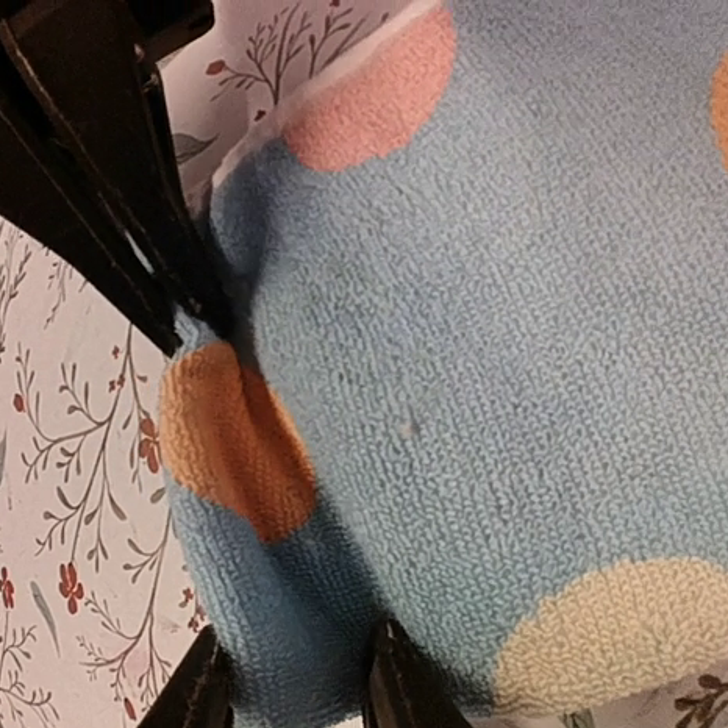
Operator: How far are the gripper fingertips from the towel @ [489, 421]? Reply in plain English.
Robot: 5.6 cm.
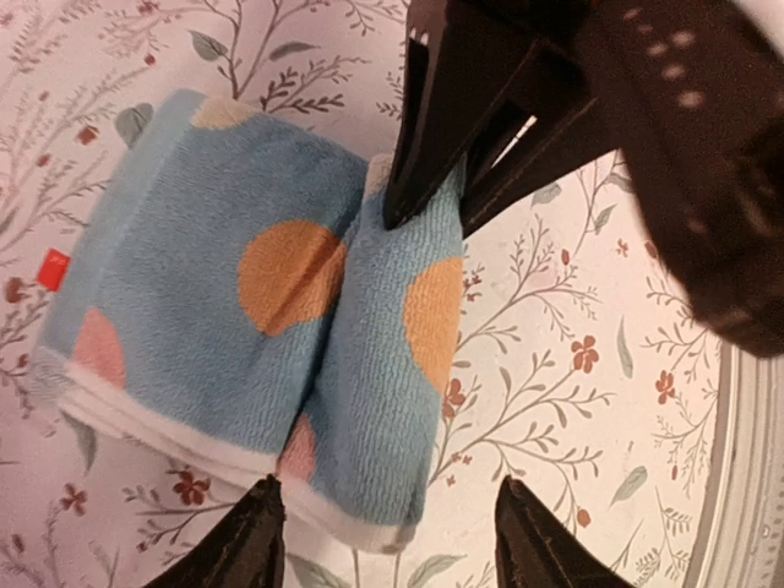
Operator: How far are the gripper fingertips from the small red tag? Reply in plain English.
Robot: 15.5 cm.
